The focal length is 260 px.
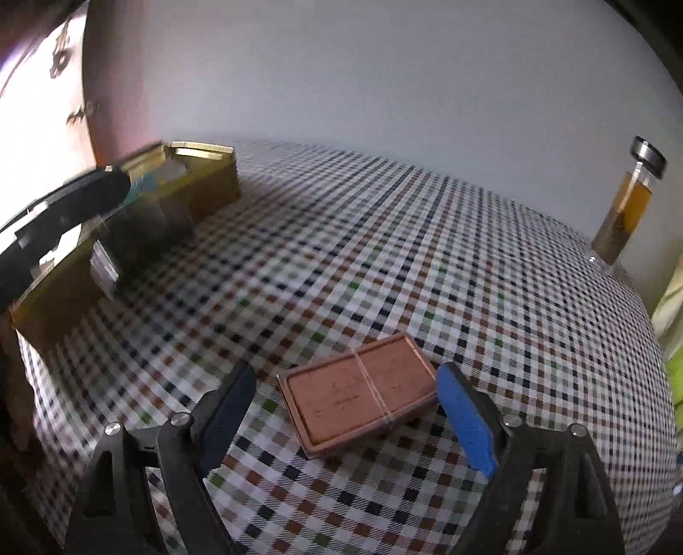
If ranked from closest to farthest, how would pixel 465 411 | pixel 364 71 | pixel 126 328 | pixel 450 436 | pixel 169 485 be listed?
1. pixel 169 485
2. pixel 465 411
3. pixel 450 436
4. pixel 126 328
5. pixel 364 71

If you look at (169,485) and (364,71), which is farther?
(364,71)

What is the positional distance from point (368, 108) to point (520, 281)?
12.75 inches

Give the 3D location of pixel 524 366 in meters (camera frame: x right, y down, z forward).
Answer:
(0.119, 0.049, 0.139)

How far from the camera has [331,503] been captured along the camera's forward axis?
8.7cm

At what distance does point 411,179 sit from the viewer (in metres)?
0.318

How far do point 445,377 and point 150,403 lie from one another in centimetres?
15.0

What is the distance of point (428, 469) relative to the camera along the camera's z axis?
0.324 ft

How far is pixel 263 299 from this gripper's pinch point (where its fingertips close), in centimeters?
7.0

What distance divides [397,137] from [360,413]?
1.257ft

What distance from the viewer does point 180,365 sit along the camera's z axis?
123 millimetres

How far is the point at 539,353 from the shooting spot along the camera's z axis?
0.479 ft

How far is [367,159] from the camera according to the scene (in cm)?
35.9

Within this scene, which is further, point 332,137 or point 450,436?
point 332,137

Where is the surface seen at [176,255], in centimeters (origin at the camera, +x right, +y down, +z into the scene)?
(-14.0, -3.1, 18.4)

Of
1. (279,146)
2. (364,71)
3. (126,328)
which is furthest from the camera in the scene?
(279,146)

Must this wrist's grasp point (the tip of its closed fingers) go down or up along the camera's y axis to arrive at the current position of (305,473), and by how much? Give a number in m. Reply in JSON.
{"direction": "down", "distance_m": 0.044}

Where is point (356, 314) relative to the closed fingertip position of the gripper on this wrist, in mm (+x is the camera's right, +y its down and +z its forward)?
(6, -23, 30)

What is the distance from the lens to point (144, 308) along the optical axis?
0.477ft

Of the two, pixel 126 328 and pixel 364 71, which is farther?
pixel 364 71

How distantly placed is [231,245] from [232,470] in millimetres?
164

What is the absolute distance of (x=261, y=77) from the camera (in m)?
0.332

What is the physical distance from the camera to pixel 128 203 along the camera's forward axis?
140 mm

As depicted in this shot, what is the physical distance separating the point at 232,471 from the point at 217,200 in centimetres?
22.7

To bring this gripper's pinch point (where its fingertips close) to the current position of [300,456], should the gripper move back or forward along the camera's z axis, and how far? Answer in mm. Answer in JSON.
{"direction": "back", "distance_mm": 28}

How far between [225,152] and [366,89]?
23.7 cm

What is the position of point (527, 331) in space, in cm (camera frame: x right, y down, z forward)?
(13.6, 2.9, 15.9)
